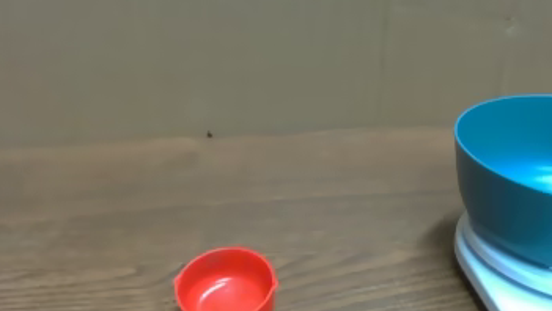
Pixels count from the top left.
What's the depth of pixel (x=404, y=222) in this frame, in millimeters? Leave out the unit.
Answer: 434
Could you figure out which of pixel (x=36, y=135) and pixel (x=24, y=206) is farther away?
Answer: pixel (x=36, y=135)
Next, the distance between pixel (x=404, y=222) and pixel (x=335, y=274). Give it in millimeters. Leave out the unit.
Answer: 95
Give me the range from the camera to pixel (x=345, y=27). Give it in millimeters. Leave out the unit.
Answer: 579
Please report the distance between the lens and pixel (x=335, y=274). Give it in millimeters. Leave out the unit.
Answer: 374
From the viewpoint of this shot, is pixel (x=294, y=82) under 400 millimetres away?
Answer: no
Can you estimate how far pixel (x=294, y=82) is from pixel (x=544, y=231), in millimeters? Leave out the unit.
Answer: 364
